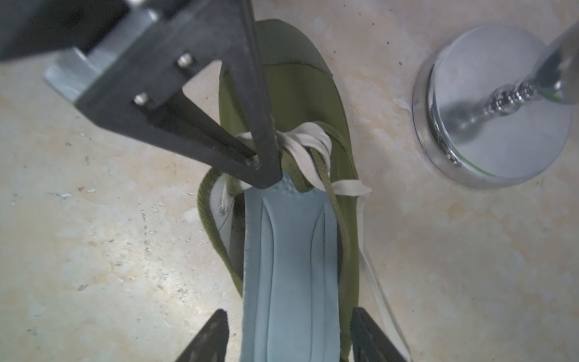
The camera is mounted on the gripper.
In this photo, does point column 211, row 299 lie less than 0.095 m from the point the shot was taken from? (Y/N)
N

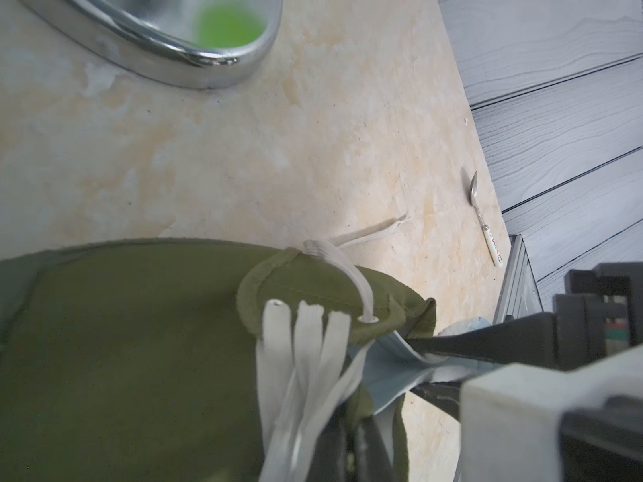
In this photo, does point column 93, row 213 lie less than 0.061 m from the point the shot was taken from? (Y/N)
N

